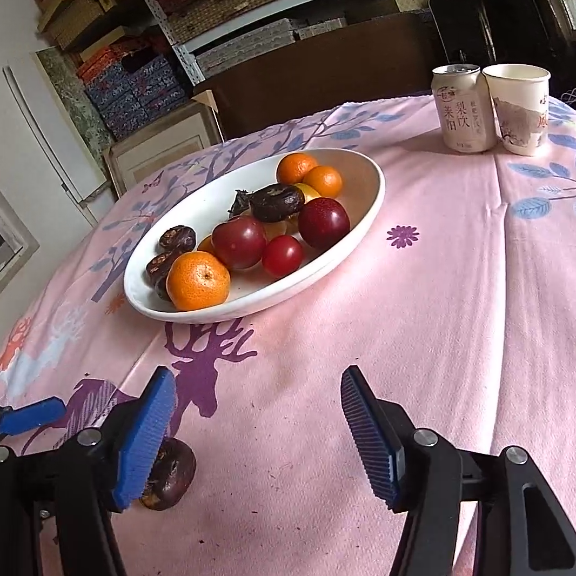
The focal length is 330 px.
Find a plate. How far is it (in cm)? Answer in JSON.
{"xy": [204, 208], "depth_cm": 39.2}
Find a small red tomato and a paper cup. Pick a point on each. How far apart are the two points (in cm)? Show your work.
Small red tomato: pixel (282, 254), depth ≈ 23.4 cm
Paper cup: pixel (510, 79), depth ≈ 18.5 cm
Gap in the image plane ≈ 26.0 cm
Depth gap = 23.4 − 18.5 = 4.9 cm
Straight-line distance = √(gap in the image plane² + depth gap²) = √(26.0² + 4.9²) = 26.5 cm
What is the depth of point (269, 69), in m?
1.00
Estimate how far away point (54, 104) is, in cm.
117.4
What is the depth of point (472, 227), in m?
0.21
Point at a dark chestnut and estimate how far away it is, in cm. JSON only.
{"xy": [174, 467], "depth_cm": 15.6}
